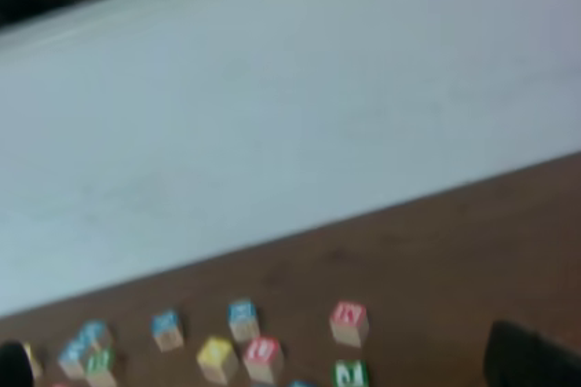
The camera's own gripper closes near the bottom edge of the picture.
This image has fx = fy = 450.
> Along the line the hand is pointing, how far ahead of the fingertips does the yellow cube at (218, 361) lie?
11.2 in.
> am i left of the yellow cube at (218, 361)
Nope.
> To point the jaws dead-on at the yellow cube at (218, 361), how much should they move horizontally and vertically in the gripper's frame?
Left by 1.2 in / down by 10.5 in.
